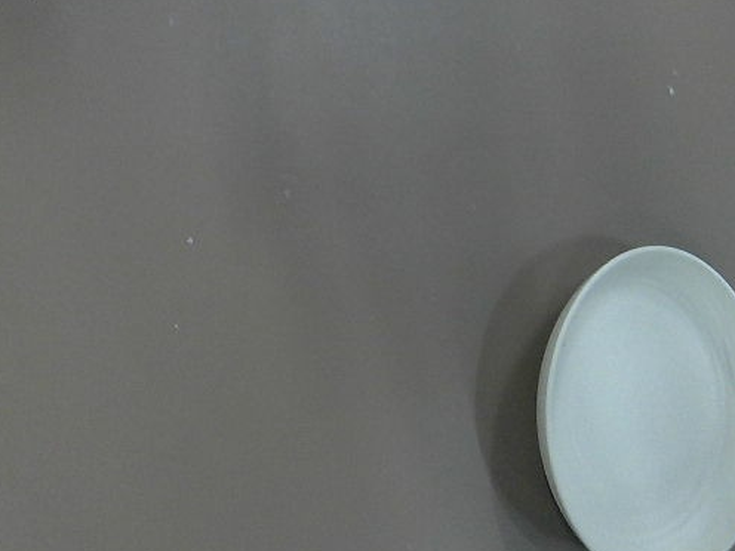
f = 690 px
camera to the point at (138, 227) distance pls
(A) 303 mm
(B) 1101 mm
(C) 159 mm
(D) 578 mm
A
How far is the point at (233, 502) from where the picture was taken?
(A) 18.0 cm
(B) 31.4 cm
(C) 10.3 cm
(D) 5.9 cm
B
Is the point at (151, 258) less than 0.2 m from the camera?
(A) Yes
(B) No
B
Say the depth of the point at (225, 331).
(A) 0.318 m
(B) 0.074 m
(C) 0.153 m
A
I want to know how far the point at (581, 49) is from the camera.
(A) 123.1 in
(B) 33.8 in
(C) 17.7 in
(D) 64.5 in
C
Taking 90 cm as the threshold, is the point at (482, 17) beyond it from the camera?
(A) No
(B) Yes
A
